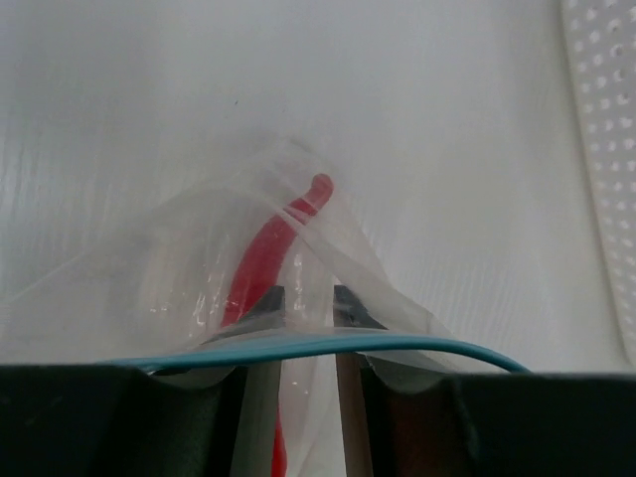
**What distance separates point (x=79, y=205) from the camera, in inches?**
approximately 7.2 in

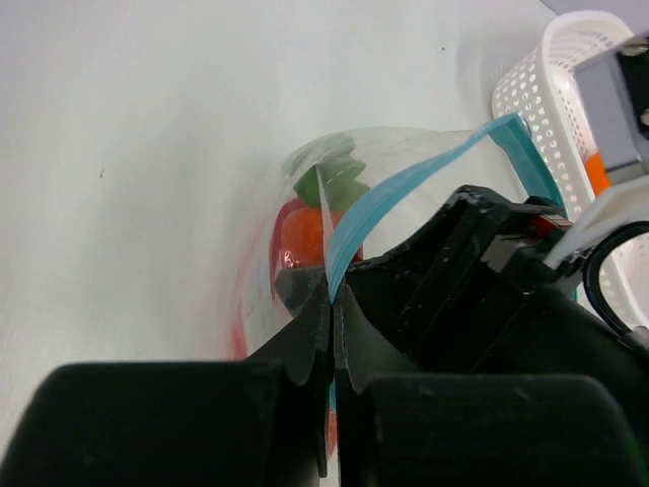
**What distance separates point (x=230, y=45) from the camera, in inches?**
approximately 12.3 in

